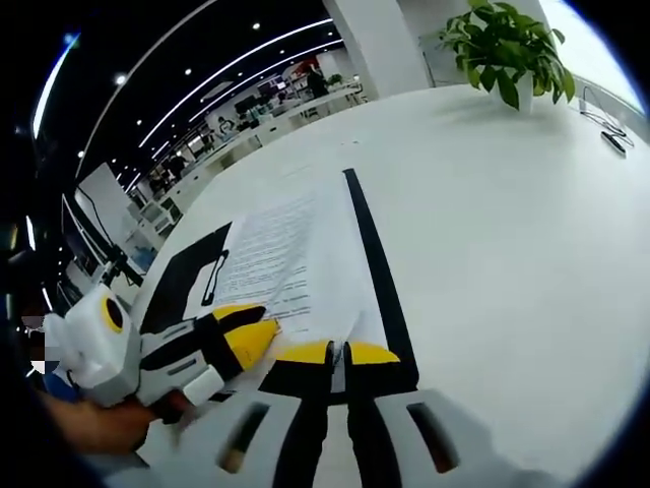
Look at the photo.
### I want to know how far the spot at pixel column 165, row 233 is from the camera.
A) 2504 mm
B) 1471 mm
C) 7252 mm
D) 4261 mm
A) 2504 mm

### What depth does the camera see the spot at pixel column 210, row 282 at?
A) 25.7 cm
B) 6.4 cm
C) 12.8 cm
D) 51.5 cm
A) 25.7 cm

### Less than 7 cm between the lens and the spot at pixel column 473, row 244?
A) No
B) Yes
A) No

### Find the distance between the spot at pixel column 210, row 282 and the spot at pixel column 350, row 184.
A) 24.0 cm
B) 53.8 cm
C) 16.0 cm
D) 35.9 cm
A) 24.0 cm

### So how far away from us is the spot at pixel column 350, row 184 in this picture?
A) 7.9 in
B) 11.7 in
B) 11.7 in

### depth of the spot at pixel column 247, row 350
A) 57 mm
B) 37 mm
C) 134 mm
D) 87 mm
C) 134 mm

